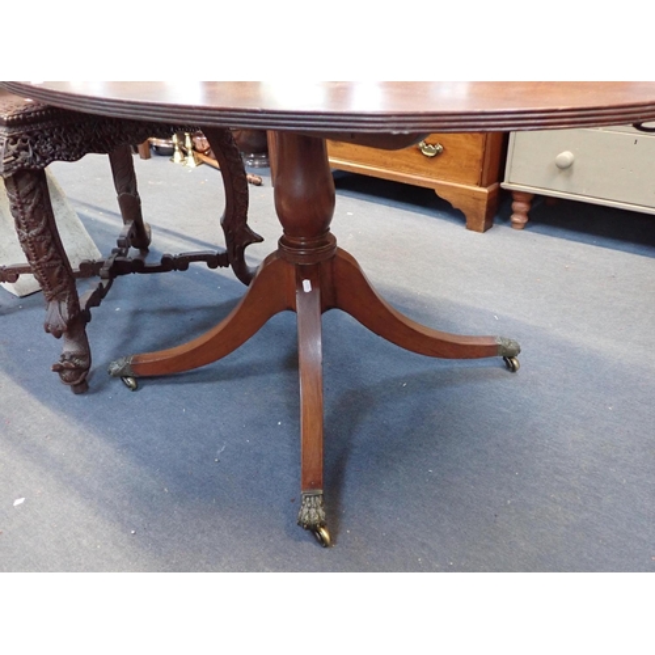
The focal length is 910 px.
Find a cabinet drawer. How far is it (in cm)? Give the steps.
Pixel: (418, 163)
Endpoints: (328, 155), (482, 159)
Span in the image = √((482 - 328)² + (159 - 155)²) = 154 px
True span ≈ 48.2 cm
Depth = focal length · true span / span in the image = 910 · 48.2 / 154 = 284.8 cm
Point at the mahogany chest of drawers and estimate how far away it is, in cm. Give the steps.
Pixel: (438, 169)
Endpoints: (328, 149), (499, 180)
Span in the image = √((499 - 328)² + (180 - 149)²) = 174 px
True span ≈ 53.8 cm
Depth = focal length · true span / span in the image = 910 · 53.8 / 174 = 281.4 cm
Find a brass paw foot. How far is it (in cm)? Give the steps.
Pixel: (315, 516)
Endpoints: (307, 491), (324, 546)
Span in the image = √((324 - 307)² + (546 - 491)²) = 58 px
True span ≈ 10.4 cm
Depth = focal length · true span / span in the image = 910 · 10.4 / 58 = 163.2 cm
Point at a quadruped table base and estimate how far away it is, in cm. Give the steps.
Pixel: (309, 298)
Endpoints: (309, 136), (325, 545)
Span in the image = √((325 - 309)² + (545 - 136)²) = 409 px
True span ≈ 83.0 cm
Depth = focal length · true span / span in the image = 910 · 83.0 / 409 = 184.7 cm
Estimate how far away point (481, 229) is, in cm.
281.5
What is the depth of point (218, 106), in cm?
130.3
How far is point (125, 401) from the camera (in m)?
1.993
